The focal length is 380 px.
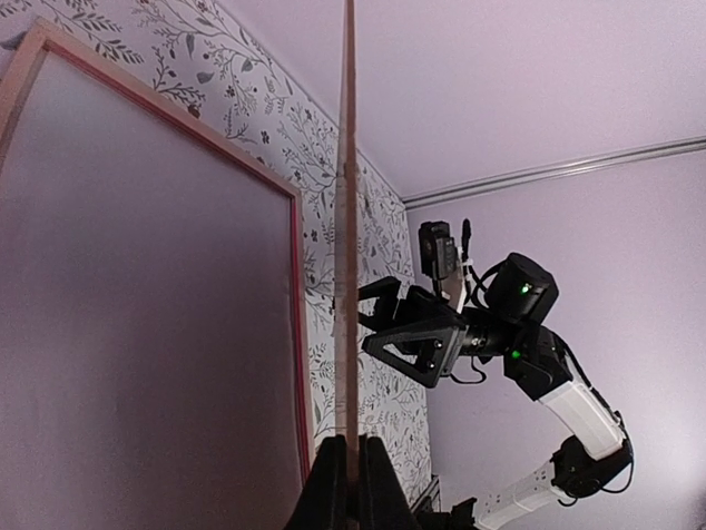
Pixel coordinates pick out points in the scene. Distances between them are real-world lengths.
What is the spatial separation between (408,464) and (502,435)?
300mm

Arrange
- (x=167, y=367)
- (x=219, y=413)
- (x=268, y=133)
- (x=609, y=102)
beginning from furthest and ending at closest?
(x=609, y=102) > (x=268, y=133) > (x=219, y=413) > (x=167, y=367)

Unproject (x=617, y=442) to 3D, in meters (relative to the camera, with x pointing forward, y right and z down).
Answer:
(0.391, 0.359, 0.242)

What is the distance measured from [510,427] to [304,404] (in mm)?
668

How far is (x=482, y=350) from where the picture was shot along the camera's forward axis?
1.298ft

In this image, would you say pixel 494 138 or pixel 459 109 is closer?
pixel 459 109

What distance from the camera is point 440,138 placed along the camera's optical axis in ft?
2.470

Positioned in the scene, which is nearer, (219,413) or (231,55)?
(219,413)

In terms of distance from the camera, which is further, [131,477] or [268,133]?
[268,133]

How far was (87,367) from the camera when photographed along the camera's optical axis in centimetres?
18.4

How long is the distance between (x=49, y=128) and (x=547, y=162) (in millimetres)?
997

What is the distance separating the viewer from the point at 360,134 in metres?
0.716

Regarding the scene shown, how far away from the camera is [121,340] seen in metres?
0.213

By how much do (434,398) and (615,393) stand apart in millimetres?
460

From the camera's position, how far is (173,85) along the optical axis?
0.288 metres

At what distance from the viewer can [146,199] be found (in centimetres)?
25.1

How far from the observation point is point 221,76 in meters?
0.355

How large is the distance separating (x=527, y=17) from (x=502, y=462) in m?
0.933

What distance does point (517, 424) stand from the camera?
80.7 cm

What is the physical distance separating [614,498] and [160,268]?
107.5 centimetres

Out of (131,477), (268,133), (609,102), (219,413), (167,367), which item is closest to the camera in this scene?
(131,477)

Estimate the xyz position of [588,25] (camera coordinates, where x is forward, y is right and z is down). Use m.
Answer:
(0.434, 0.371, -0.375)

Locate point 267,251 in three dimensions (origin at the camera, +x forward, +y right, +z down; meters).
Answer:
(0.381, -0.087, -0.014)
